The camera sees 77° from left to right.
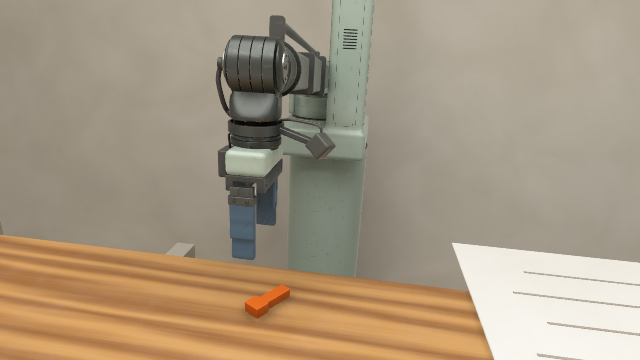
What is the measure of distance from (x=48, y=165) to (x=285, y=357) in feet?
6.542

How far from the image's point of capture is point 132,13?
5.561 ft

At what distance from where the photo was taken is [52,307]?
545 mm

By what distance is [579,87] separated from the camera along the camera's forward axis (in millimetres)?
1541

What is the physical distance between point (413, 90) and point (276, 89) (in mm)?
1252

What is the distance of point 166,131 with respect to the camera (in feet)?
6.024

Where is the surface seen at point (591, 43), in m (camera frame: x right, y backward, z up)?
(0.998, -1.490, 0.502)

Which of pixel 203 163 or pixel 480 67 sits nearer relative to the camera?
pixel 480 67

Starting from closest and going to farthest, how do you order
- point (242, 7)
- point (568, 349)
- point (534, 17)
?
point (568, 349), point (534, 17), point (242, 7)

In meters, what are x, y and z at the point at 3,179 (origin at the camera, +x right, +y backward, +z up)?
(-1.594, -2.041, 0.003)

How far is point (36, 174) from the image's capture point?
6.577 feet

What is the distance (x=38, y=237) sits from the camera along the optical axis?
6.960 feet

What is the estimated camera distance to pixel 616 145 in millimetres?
1585

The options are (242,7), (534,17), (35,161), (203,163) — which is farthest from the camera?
(35,161)

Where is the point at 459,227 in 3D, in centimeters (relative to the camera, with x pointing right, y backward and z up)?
(61.2, -177.8, -20.8)

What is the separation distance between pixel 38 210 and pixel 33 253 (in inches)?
66.66

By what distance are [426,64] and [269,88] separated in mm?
1271

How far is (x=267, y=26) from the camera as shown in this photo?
163.4cm

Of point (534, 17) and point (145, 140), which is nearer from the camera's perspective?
point (534, 17)

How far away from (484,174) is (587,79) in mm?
507

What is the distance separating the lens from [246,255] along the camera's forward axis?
1.637ft

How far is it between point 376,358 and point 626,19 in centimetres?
161.7

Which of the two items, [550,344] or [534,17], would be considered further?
[534,17]
